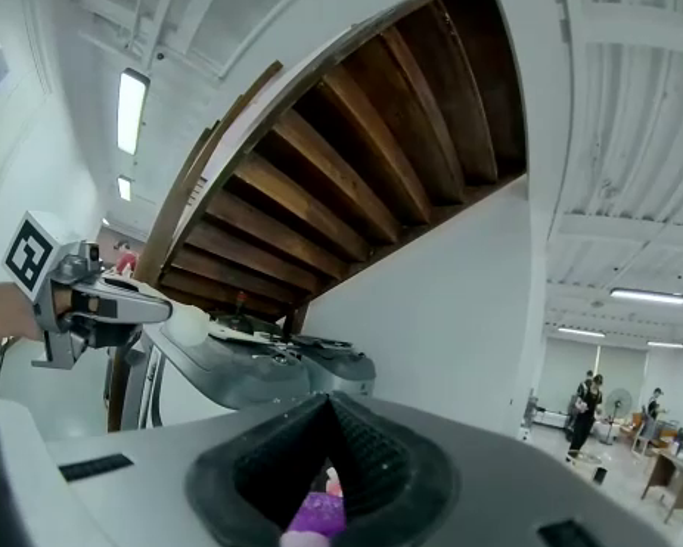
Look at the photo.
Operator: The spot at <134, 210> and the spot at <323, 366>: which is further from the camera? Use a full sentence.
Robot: Checking the spot at <134, 210> against the spot at <323, 366>, the farther from the camera turns out to be the spot at <134, 210>.
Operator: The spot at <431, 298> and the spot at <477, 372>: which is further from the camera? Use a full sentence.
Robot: Checking the spot at <431, 298> against the spot at <477, 372>, the farther from the camera turns out to be the spot at <431, 298>.
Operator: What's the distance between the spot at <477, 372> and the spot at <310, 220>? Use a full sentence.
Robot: Taking depth into account, the spot at <477, 372> and the spot at <310, 220> are 135 cm apart.
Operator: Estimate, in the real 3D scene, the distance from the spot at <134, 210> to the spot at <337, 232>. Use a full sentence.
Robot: Taking depth into account, the spot at <134, 210> and the spot at <337, 232> are 502 cm apart.
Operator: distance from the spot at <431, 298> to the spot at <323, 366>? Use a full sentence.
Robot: The distance separating the spot at <431, 298> and the spot at <323, 366> is roughly 83 cm.
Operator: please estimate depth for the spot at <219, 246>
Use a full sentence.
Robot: Along the camera's viewing axis, the spot at <219, 246> is 132 cm out.
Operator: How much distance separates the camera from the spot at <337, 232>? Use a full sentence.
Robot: The estimated depth of the spot at <337, 232> from the camera is 147 cm.
